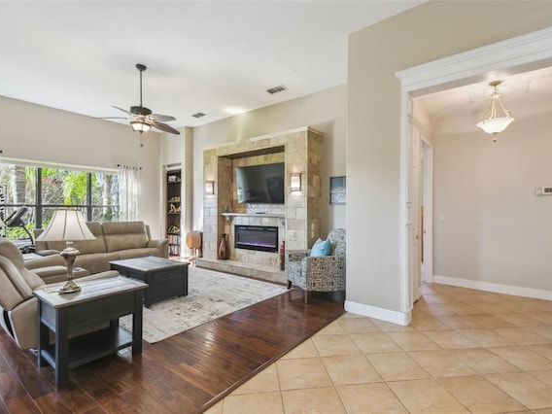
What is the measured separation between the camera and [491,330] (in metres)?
2.88

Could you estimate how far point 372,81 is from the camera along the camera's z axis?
129 inches

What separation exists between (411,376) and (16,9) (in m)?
5.31

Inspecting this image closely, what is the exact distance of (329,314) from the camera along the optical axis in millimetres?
3451

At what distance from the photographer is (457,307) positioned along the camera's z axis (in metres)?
3.57

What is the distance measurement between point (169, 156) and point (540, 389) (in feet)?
27.3

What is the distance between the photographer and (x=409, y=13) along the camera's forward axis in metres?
2.98

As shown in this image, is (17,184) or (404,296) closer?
(404,296)

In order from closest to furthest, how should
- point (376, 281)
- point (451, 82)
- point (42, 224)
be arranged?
point (451, 82)
point (376, 281)
point (42, 224)

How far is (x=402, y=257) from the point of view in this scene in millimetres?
3069

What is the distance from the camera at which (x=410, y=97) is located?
10.1 feet

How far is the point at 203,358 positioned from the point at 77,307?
110cm

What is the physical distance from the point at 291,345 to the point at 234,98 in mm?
4672

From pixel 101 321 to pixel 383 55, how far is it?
12.9 ft

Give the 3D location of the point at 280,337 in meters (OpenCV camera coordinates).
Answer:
(0.05, 1.36, 2.86)

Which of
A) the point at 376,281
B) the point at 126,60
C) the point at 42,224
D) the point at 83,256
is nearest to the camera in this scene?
the point at 376,281

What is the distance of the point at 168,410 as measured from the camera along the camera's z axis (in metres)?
1.85

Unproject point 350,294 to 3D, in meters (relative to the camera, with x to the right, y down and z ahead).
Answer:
(0.97, 1.13, 3.51)

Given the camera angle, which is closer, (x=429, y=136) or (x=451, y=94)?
(x=451, y=94)

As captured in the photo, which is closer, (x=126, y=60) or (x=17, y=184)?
(x=126, y=60)

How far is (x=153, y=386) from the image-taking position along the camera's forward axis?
2.11 meters

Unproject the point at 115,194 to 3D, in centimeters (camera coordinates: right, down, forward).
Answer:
(-423, -32, 750)

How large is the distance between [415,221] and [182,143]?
6300 millimetres
